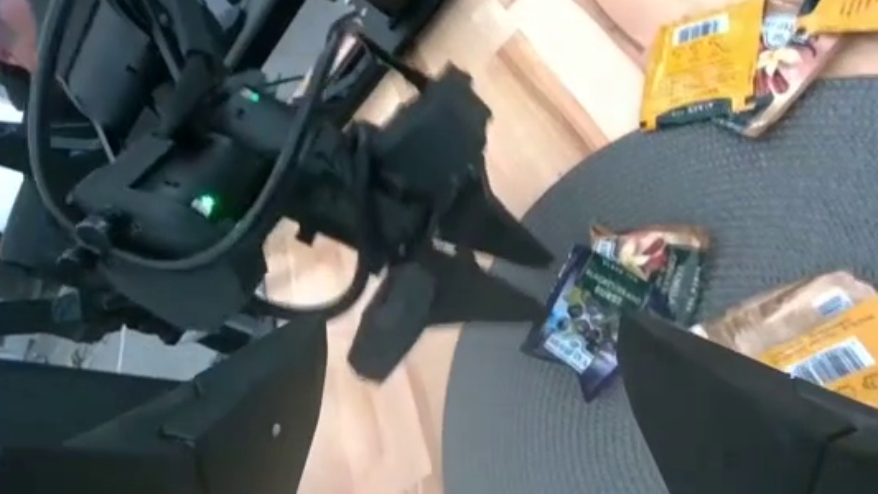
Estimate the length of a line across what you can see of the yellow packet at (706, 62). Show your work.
Actual size ≈ 6.5 cm
Edge pixels: (649, 55), (754, 69)
Apparent size = √((754 − 649)² + (69 − 55)²) = 106 px
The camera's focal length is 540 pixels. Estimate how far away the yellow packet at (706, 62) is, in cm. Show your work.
Distance from the camera = focal length × actual size ÷ apparent size = 540 × 6.5 ÷ 106 = 33.1 cm
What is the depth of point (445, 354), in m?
0.404
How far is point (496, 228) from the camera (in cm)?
32.2
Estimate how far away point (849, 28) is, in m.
0.257
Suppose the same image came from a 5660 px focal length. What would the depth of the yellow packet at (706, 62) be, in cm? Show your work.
Distance from the camera = focal length × actual size ÷ apparent size = 5660 × 6.5 ÷ 106 = 347.1 cm
